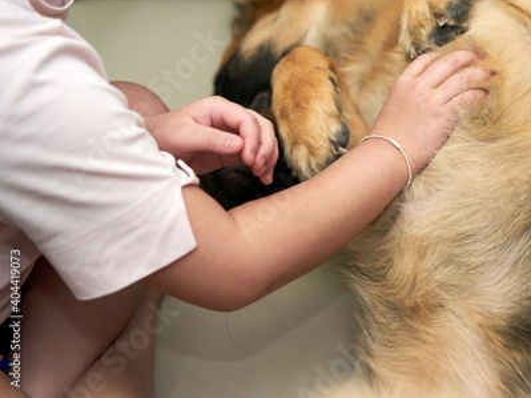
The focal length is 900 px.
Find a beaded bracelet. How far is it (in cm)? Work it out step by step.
Position in the image: (395, 147)
Edge pixels: (367, 135), (410, 168)
Size in pixels = √((410 − 367)² + (168 − 135)²) = 54 px
Physical size ≈ 4.8 cm
Distance from the camera = focal length × physical size / size in pixels = 900 × 4.8 / 54 = 80.0 cm
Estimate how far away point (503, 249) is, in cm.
77.5
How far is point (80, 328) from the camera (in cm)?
82.2
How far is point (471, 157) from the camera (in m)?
0.810
